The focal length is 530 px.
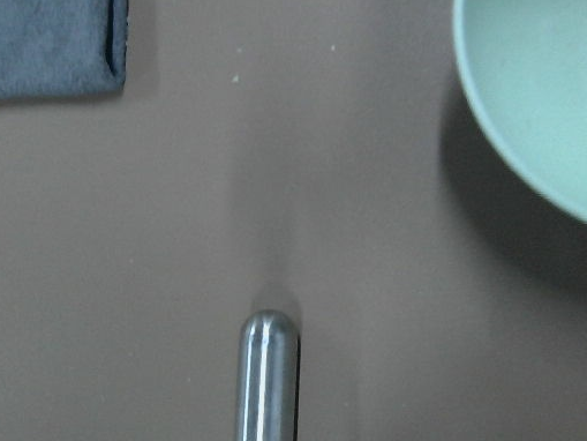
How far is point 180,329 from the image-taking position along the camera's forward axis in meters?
0.254

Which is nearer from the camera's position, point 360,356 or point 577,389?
point 577,389

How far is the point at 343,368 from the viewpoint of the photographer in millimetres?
225

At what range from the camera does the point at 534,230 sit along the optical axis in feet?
0.655

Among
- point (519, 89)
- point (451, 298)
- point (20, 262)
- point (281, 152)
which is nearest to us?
point (519, 89)

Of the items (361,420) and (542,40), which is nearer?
(542,40)

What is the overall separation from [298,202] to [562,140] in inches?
4.17

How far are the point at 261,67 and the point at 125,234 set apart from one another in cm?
10.5

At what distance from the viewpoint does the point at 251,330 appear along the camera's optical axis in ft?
0.737

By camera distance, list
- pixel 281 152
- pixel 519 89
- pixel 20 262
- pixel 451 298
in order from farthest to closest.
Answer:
pixel 20 262, pixel 281 152, pixel 451 298, pixel 519 89

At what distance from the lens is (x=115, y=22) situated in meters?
0.257

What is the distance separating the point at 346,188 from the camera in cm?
22.5

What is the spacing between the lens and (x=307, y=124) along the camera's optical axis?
231 mm

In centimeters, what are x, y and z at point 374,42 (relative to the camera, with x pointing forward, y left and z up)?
(22.0, -3.4, 7.4)

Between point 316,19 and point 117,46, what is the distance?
10.0 centimetres

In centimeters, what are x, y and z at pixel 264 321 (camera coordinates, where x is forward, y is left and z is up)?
(22.4, 1.2, -4.2)

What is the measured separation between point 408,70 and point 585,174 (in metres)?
0.080

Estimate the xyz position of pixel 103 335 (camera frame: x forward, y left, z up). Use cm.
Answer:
(27.0, 9.5, -5.7)

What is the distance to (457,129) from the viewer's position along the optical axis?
0.686 feet

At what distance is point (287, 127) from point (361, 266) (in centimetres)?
6.8

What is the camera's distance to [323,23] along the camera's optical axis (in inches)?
8.96

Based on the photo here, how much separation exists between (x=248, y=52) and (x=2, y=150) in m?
0.152
